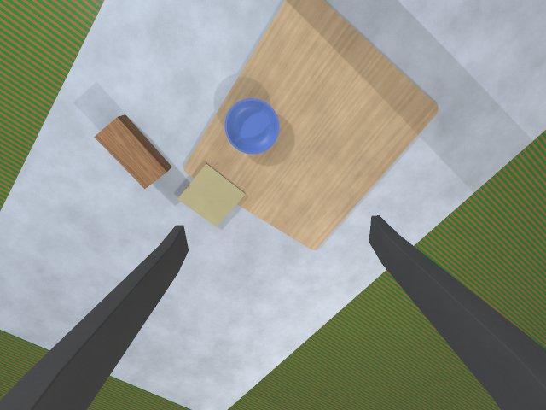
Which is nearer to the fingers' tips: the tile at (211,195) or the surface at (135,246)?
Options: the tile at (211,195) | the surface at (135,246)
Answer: the tile at (211,195)
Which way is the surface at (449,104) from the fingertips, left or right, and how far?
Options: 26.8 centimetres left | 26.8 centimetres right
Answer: 26.8 centimetres right
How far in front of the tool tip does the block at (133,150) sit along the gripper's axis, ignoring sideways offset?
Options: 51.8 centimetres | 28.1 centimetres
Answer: 28.1 centimetres
